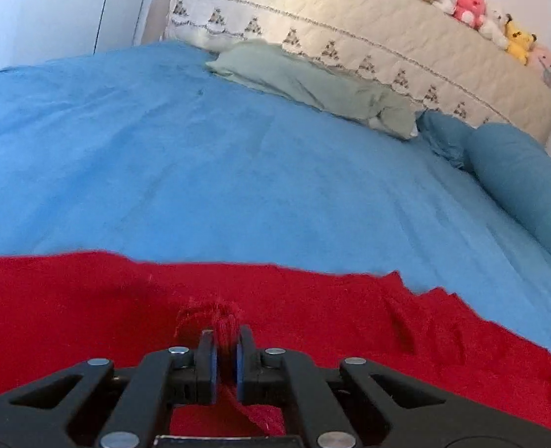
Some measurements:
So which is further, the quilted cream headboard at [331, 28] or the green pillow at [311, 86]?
It's the quilted cream headboard.
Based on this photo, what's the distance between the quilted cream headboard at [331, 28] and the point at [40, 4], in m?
Close to 1.027 metres.
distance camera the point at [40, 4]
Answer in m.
Roughly 0.654 metres from the viewpoint.
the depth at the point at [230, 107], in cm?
The point at [230, 107] sits about 65.4 centimetres away.
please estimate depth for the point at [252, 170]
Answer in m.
Depth: 0.419 metres.
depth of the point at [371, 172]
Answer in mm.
599 millimetres.
